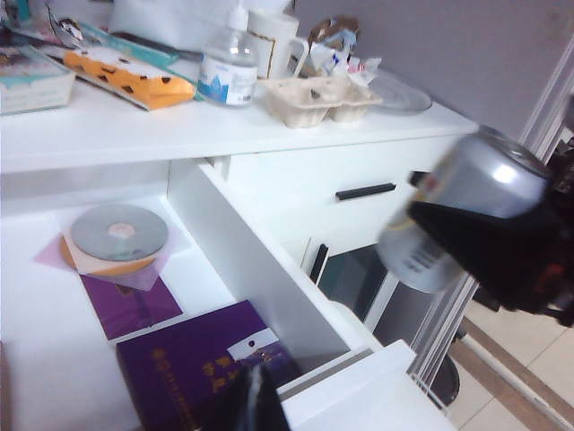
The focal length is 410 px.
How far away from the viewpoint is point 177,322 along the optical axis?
1.430 ft

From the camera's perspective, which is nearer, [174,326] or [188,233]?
[174,326]

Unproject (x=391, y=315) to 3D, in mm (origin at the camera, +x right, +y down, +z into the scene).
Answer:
(287, 293, 1208)

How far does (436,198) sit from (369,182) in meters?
0.513

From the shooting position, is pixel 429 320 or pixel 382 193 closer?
pixel 382 193

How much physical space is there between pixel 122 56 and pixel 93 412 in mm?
447

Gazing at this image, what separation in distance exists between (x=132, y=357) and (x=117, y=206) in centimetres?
26.7

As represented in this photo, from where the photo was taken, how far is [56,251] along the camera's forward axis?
0.499 metres

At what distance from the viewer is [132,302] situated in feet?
1.534

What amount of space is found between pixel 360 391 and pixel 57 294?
348 mm

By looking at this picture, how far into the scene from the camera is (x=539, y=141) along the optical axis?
2.670 ft

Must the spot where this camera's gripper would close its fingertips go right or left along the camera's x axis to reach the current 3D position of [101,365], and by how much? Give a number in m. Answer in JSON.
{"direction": "left", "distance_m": 0.178}

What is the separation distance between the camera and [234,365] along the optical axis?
15.72 inches

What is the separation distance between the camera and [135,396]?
0.363 m

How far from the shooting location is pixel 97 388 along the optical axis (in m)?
0.378

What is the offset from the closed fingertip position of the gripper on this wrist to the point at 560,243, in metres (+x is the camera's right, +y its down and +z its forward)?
(0.150, -0.023, 0.122)

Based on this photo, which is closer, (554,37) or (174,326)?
(174,326)

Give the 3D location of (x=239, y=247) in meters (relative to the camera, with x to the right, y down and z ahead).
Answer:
(-0.065, 0.036, 0.481)

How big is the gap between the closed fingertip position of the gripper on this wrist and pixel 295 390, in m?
0.218

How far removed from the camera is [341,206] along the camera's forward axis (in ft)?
2.476

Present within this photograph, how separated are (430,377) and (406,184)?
64.6cm

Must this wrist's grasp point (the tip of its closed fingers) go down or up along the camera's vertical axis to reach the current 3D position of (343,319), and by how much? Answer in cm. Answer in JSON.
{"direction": "down", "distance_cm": 5.6}

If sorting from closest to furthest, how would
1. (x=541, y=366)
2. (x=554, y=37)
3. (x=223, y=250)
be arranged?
(x=223, y=250) → (x=554, y=37) → (x=541, y=366)

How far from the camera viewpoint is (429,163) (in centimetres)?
85.0

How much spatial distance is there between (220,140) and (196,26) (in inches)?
12.30

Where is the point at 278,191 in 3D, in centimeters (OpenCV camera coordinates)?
(-2.5, -3.9, 63.3)

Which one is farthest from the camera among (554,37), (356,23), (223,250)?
(356,23)
